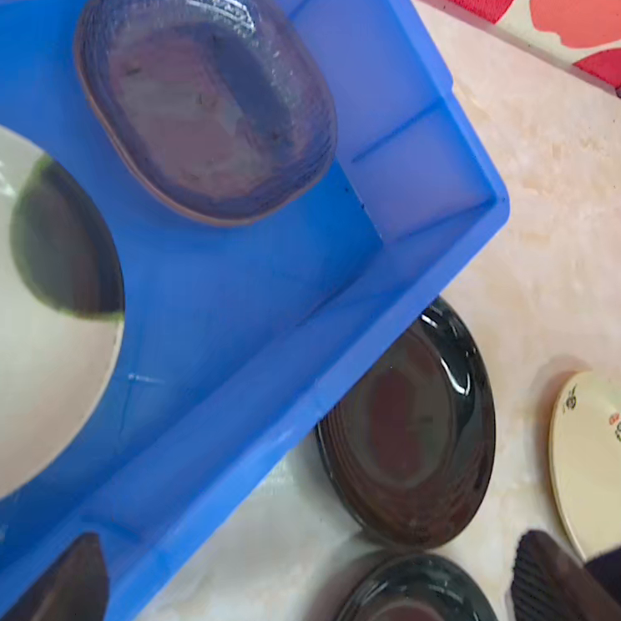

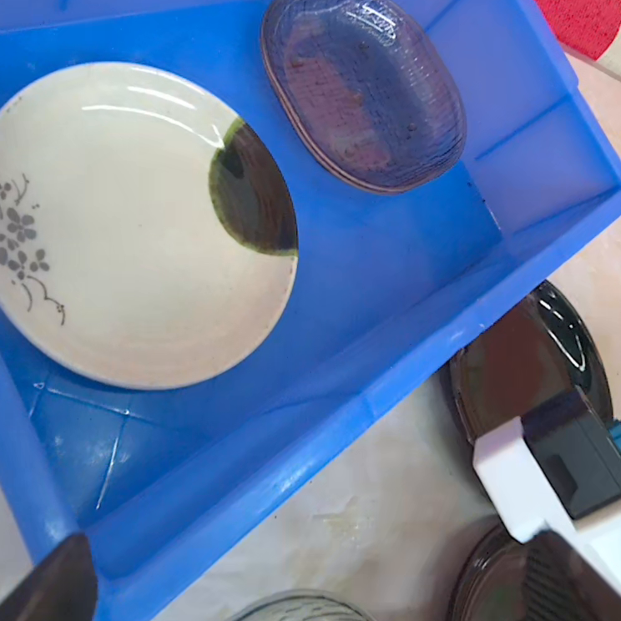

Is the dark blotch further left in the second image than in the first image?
no
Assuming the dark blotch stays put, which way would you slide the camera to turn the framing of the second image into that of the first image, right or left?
right
